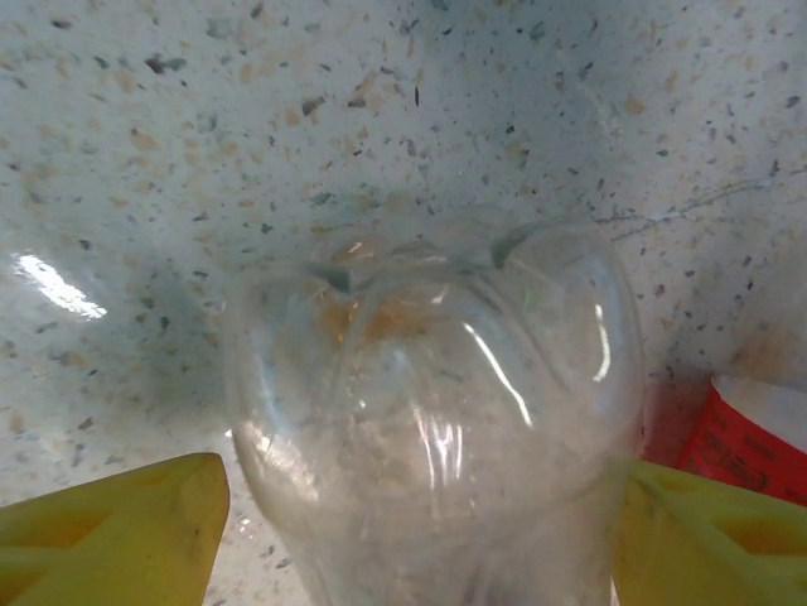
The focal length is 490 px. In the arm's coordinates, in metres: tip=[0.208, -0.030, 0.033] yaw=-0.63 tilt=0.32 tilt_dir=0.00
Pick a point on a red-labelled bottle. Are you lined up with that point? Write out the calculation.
Red-labelled bottle: pixel (745, 450)
Where the gripper would land: (401, 462)
Offset right in the image ≈ 0.078 m
Offset up in the image ≈ -0.004 m
Image right, in the arm's axes = (cos(yaw), sin(yaw)) = (cos(-0.63), sin(-0.63)) = (0.808, -0.589)
Image up, in the arm's axes = (-sin(yaw), cos(yaw)) = (0.589, 0.808)
Move = offset right · image right + offset up · image up = 0.078 · (0.808, -0.589) + (-0.004) · (0.589, 0.808) = (0.061, -0.049) m
Target = tip + move = (0.208, -0.030) + (0.061, -0.049) = (0.269, -0.079) m
Length of the move = √(0.061² + (-0.049)²) = 0.078 m
Lined up (within 0.02 m)? 0.078 ≥ 0.02, so no
